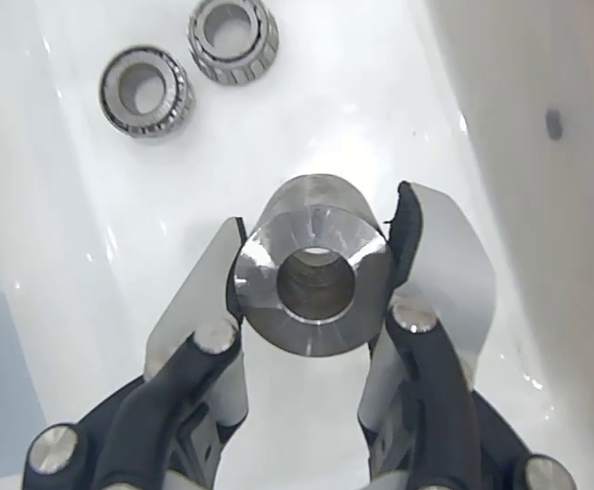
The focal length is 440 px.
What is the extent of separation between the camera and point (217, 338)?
8.7 centimetres

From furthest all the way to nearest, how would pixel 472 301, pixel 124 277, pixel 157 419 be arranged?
pixel 124 277, pixel 472 301, pixel 157 419

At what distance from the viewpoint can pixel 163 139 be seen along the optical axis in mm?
190

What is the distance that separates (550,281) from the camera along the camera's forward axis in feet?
0.53

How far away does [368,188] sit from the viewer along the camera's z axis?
18.5cm

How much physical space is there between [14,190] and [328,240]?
6.64 inches

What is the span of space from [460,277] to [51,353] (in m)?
0.19

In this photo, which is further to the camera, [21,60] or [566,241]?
[21,60]

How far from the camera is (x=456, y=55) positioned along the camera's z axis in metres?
0.17

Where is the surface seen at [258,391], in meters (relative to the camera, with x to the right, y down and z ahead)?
(-0.018, 0.066, 0.198)

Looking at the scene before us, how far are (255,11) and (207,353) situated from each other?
0.14 meters

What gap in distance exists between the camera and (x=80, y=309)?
200 mm

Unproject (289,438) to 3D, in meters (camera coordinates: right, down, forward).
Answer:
(-0.004, 0.087, 0.198)

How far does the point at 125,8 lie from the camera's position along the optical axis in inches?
7.37

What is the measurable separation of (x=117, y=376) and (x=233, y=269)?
126 mm

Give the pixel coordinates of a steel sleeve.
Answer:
[314,295]

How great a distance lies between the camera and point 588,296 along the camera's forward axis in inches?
5.48

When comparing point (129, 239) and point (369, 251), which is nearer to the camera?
point (369, 251)
